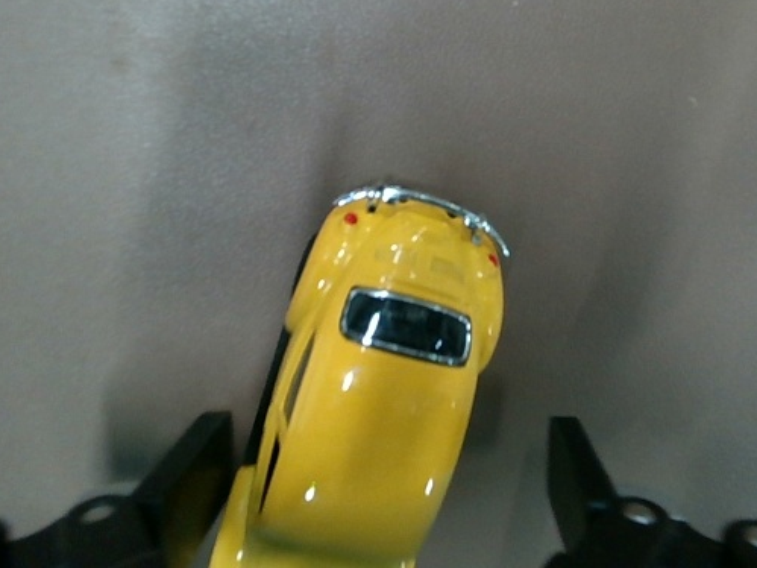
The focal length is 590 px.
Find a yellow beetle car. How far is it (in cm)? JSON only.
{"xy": [395, 316], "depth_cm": 11.3}
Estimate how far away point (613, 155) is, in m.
0.146
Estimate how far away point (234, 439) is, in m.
0.148
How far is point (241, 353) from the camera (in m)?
0.144
